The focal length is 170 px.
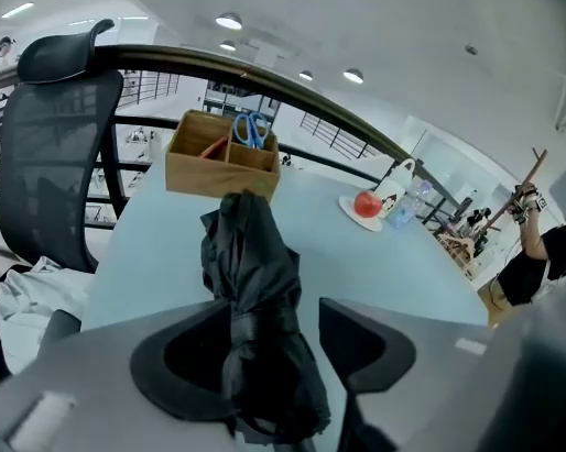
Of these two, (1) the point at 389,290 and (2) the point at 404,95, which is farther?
(2) the point at 404,95

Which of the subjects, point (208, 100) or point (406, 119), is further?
point (208, 100)

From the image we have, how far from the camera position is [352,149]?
4.668 metres

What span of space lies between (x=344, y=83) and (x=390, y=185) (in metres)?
5.958

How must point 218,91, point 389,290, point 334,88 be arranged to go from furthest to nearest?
point 218,91 → point 334,88 → point 389,290

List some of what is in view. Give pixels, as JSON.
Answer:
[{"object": "umbrella", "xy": [252, 284]}]

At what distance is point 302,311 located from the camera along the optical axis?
0.205m

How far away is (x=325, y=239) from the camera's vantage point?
0.334m

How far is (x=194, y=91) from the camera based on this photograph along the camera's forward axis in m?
4.862

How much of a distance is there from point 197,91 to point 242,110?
6.875 ft

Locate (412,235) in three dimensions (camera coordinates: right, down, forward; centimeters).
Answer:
(50.6, 4.3, 56.0)

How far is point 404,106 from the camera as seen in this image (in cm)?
299.7

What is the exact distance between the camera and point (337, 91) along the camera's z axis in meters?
4.559

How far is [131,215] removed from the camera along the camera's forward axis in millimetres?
199

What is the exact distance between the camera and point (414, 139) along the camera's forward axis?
3646 mm

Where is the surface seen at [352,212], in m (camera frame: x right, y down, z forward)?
(0.198, -0.037, 0.451)

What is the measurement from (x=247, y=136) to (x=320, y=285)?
0.325 m

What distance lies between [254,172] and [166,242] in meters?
0.178
